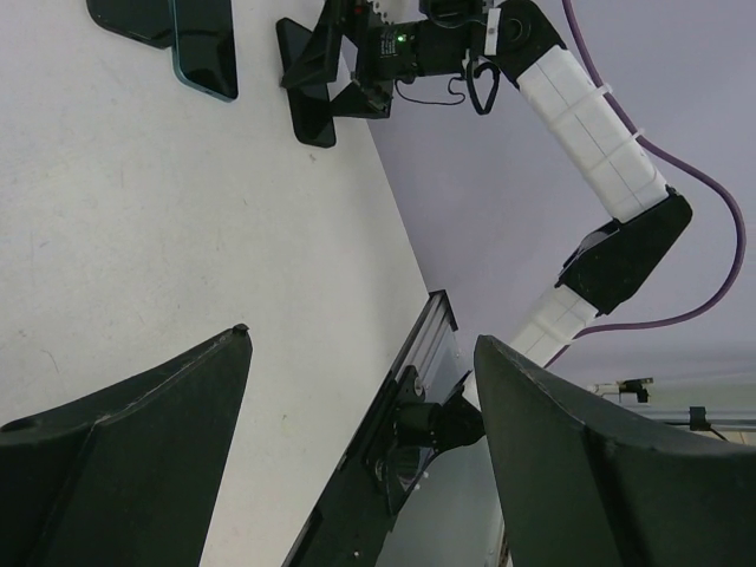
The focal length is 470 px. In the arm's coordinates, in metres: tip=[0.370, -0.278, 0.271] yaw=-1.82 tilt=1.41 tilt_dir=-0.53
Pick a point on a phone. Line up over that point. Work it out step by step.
Phone: at (203, 23)
Spot straight below the gripper: left of the image
Gap right in the image ≈ 0.067 m
Gap up in the image ≈ 0.357 m
Image right, in the arm's axes = (cos(yaw), sin(yaw)) = (cos(-1.82), sin(-1.82)) = (-0.247, -0.969)
Image up, in the arm's axes = (-sin(yaw), cos(yaw)) = (0.969, -0.247)
Move = gap right × image right + gap up × image up = 0.067 × (-0.247, -0.969) + 0.357 × (0.969, -0.247) = (0.329, -0.153) m
Target = tip + move = (0.370, -0.278) + (0.329, -0.153) = (0.699, -0.431) m
Distance to move = √(0.329² + (-0.153)²) = 0.363 m
Already lined up (within 0.02 m)? 0.363 ≥ 0.02, so no
